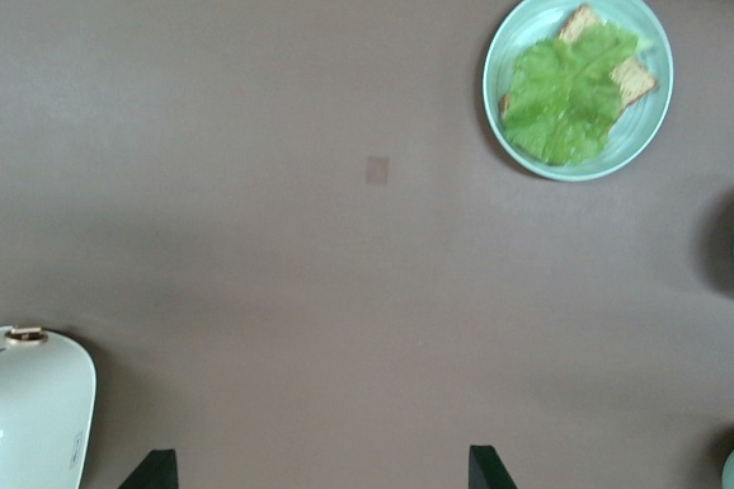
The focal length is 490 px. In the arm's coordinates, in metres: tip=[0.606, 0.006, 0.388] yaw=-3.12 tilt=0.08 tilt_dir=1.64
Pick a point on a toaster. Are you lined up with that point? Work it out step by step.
Toaster: pixel (17, 443)
Spot straight below the gripper: (346, 268)
Gap right in the picture ~ -0.295 m
Gap up in the picture ~ -0.132 m
Picture right, in the arm's axes = (cos(yaw), sin(yaw)) = (cos(-3.12), sin(-3.12)) = (-1.000, -0.022)
Picture up, in the arm's axes = (-sin(yaw), cos(yaw)) = (0.022, -1.000)
Move = gap right * picture right + gap up * picture up = -0.295 * (-1.000, -0.022) + (-0.132) * (0.022, -1.000) = (0.292, 0.138) m
New position = tip + move = (0.606, 0.006) + (0.292, 0.138) = (0.898, 0.144) m
Length of the move = sqrt(0.292**2 + 0.138**2) = 0.323 m
Lined up (within 0.02 m)? 0.323 >= 0.02, so no
